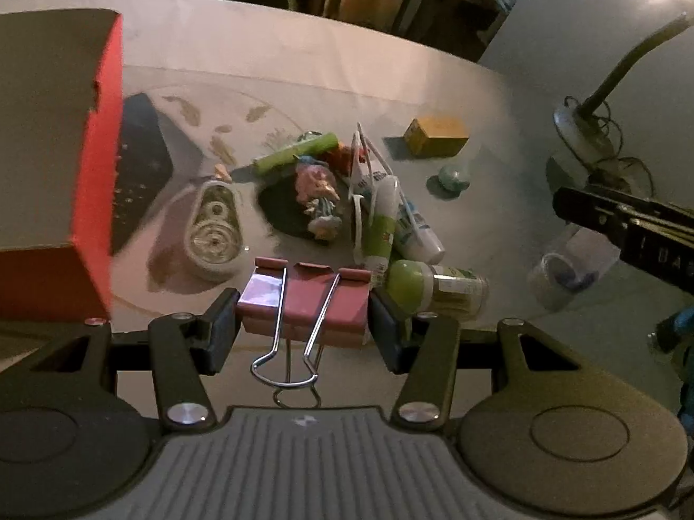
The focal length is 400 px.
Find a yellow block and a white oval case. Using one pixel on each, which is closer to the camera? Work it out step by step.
Yellow block: pixel (437, 137), depth: about 40.3 cm
White oval case: pixel (214, 231), depth: about 28.1 cm
Comparison: 28.1 < 40.3
Closer: white oval case
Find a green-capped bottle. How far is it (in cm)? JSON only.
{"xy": [435, 284], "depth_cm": 27.2}
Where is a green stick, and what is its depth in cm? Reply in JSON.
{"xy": [298, 152], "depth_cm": 33.8}
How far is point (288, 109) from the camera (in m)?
0.403
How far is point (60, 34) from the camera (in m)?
0.250
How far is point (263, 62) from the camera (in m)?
0.440
